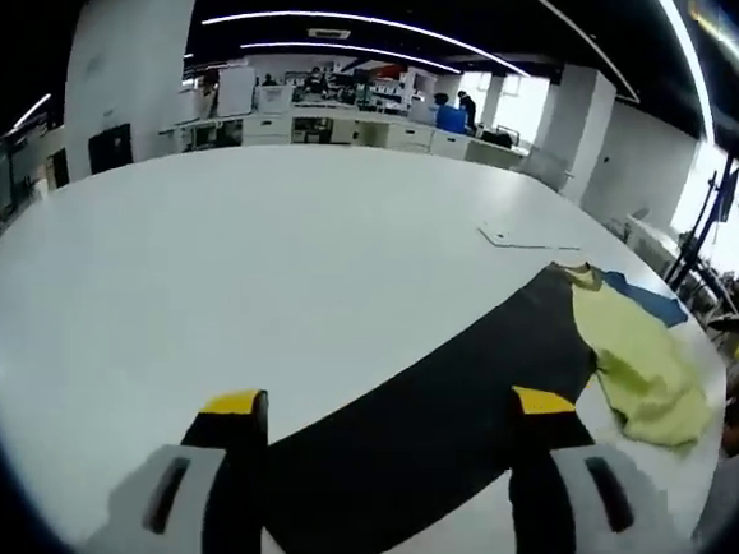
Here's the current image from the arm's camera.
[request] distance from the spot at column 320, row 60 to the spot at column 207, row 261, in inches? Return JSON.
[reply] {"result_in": 264.8}
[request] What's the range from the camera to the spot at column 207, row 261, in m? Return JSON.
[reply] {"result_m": 0.256}
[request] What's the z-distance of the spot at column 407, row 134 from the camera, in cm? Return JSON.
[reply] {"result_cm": 198.9}
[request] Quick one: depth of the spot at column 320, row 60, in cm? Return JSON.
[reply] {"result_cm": 467.0}
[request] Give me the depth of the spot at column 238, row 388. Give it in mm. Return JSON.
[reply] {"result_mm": 157}
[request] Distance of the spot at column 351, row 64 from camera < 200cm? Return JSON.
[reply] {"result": false}
